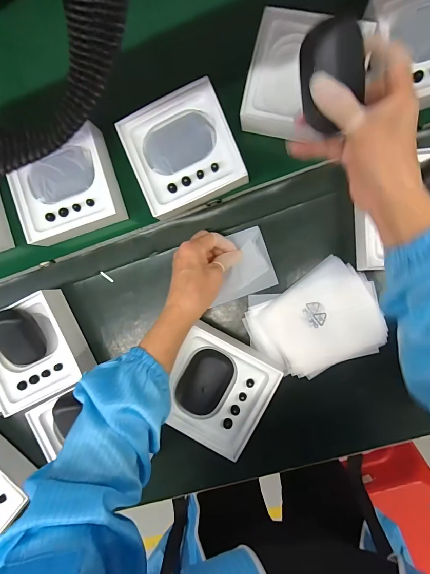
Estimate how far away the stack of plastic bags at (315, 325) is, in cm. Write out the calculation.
Opposite edges: (263, 354), (372, 283)
True size: about 17.6 cm
Size in pixels = sqrt((372 - 263)^2 + (354 - 283)^2) = 130 px
Focal length: about 330 px
Depth = focal length * true size / size in pixels = 330 * 17.6 / 130 = 44.7 cm
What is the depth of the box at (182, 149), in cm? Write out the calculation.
Opposite edges: (160, 98), (205, 203)
True size: about 15.4 cm
Size in pixels = sqrt((205 - 160)^2 + (203 - 98)^2) = 114 px
Depth = focal length * true size / size in pixels = 330 * 15.4 / 114 = 44.6 cm
